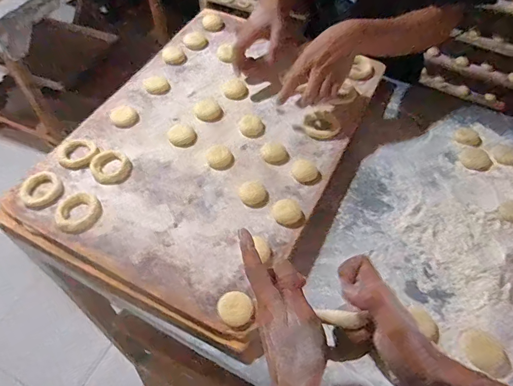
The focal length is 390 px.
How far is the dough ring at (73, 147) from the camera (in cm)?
62.7
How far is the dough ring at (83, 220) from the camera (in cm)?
56.3
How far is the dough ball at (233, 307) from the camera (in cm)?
48.8
